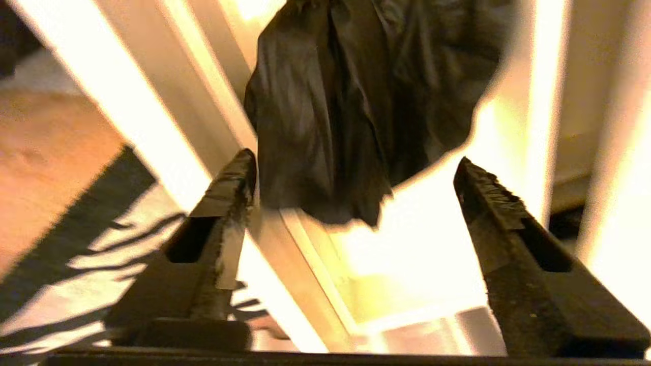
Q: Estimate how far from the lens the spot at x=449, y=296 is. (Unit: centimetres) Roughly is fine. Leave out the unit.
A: 33
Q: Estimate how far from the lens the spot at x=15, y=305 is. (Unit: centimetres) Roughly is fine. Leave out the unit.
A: 75
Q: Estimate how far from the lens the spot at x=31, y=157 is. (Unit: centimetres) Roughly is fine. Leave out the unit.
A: 55
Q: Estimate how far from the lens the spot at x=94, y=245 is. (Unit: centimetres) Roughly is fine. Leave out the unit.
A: 67
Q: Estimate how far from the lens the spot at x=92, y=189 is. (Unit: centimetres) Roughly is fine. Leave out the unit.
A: 60
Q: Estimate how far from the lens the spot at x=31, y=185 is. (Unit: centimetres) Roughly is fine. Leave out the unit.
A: 58
